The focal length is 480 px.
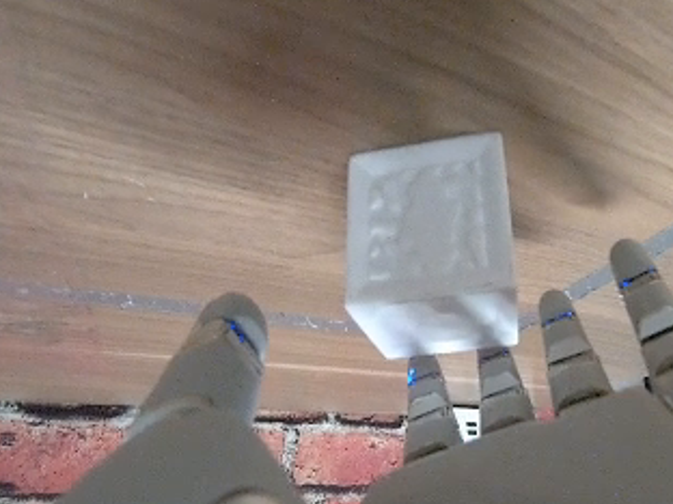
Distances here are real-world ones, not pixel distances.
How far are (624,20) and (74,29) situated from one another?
14.0 cm

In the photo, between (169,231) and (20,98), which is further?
(169,231)

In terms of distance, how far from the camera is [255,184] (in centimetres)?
19.4

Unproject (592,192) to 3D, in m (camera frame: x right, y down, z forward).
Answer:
(0.102, -0.023, 0.180)

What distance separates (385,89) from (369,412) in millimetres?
464

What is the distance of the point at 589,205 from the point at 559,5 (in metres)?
0.092

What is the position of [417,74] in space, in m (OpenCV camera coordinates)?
(0.024, -0.046, 0.142)

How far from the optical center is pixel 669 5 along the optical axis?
0.114 meters

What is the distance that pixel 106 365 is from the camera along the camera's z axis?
0.399 metres

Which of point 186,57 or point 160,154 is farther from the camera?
point 160,154

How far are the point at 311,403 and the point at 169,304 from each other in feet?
0.843

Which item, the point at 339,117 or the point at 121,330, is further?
the point at 121,330

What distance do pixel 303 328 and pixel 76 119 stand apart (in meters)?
0.178

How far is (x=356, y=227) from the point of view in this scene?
0.159m

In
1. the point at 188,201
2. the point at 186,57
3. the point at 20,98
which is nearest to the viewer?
the point at 186,57

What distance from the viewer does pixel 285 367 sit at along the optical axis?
0.401 m

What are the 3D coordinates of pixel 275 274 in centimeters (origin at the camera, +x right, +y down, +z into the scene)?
(-2.9, 1.2, 25.7)

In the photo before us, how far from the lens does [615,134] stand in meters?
0.152

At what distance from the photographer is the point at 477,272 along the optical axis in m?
0.137

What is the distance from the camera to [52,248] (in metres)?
0.247

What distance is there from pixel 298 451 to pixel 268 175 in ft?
1.390

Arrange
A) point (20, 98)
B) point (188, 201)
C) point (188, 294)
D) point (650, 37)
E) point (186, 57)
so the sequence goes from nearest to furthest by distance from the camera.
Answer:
point (650, 37), point (186, 57), point (20, 98), point (188, 201), point (188, 294)

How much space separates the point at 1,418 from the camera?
494mm
